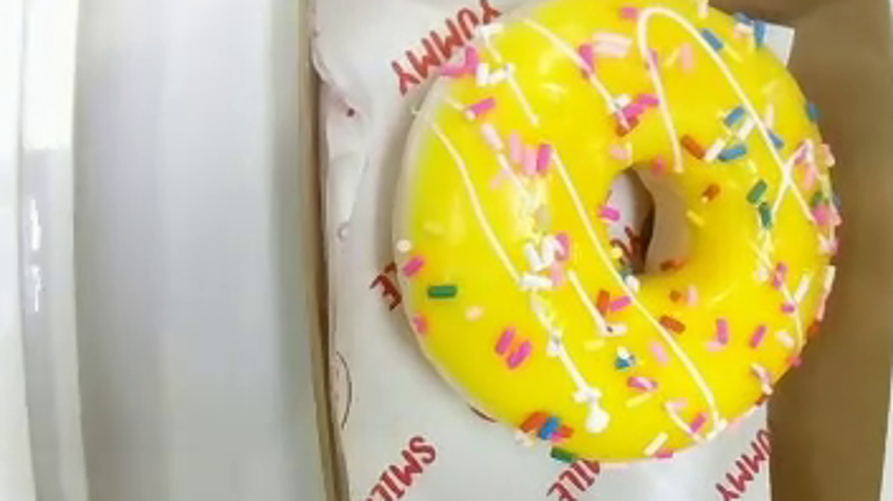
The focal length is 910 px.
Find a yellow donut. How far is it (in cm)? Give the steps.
Pixel: (603, 360)
Endpoints: (502, 23), (726, 423)
Size in pixels = √((726 − 502)² + (423 − 23)²) = 458 px
Actual size ≈ 8.5 cm
Depth = focal length × actual size ÷ size in pixels = 910 × 8.5 ÷ 458 = 16.9 cm
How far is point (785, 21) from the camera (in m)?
0.194
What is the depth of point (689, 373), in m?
0.165
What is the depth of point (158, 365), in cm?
15.9
